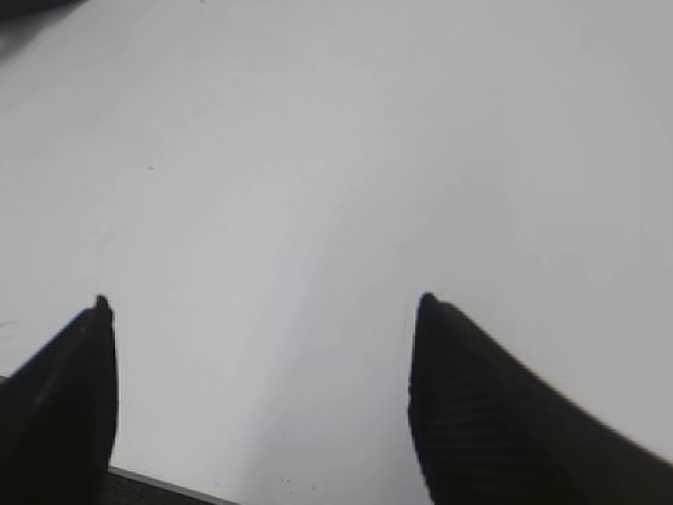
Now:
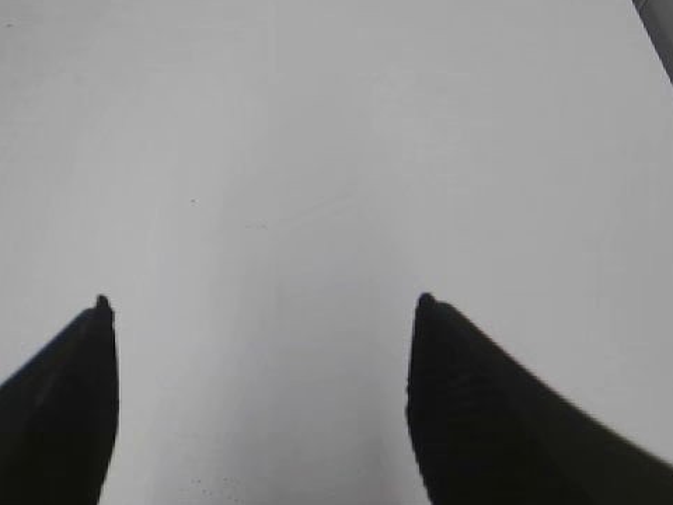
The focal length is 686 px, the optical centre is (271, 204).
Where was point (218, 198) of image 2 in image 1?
[363, 208]
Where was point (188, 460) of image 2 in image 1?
[282, 458]
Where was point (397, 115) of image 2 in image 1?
[568, 166]
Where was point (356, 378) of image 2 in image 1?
hidden
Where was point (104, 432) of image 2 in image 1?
on the gripper
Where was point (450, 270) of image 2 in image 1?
[593, 341]
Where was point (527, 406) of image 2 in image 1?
on the gripper
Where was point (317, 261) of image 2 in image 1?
[451, 296]
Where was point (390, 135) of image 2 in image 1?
[556, 185]
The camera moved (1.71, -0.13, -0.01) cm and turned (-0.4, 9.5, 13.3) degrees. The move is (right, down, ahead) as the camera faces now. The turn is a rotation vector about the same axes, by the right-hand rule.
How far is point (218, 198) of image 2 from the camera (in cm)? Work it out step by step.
Same point in image 1: (363, 208)
Lens distortion: small
With the camera's turn undone = (363, 208) rotated by (0.4, -9.5, -13.3) degrees = (248, 195)
Shift in x = 248 - 218 = 30 px
Pixels from centre = 248 - 271 = -23 px
Depth = (focal length · move right - pixels from centre · move ahead) / shift = (686 · 1.71 - (-23) · (-0.01)) / 30 = (1173.06 - 0.23) / 30 = 1172.83 / 30 = 39.1 cm
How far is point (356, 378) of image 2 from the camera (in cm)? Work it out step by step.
Same point in image 1: hidden, so can't triangulate
Estimated depth ≈ 34.0 cm
